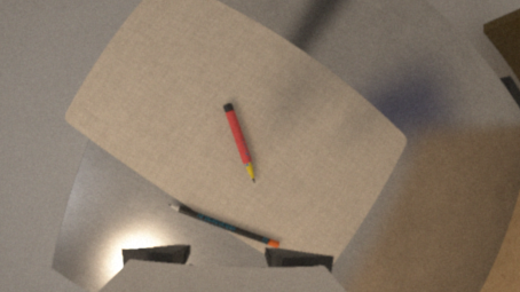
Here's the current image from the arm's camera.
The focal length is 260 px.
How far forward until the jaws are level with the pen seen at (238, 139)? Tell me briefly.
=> The pen seen at (238, 139) is 3.7 inches ahead.
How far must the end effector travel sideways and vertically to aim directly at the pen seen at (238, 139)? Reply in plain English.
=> Needs 0.4 inches to the right and 3.2 inches up to point at the pen seen at (238, 139).
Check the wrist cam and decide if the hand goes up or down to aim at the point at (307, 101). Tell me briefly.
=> Up, in its own frame.
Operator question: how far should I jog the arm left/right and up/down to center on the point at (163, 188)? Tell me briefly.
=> Just 2.8 inches to the left and 1.2 inches up.
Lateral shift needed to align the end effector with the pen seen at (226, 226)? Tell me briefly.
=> I'd say 0.1 inches to the left.
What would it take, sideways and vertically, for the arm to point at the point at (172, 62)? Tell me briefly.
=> Roughly 2.4 inches to the left and 6.7 inches up.
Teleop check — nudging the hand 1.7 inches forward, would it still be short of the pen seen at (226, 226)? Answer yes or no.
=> yes
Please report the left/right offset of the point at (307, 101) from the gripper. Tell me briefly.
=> 3.4 inches to the right.
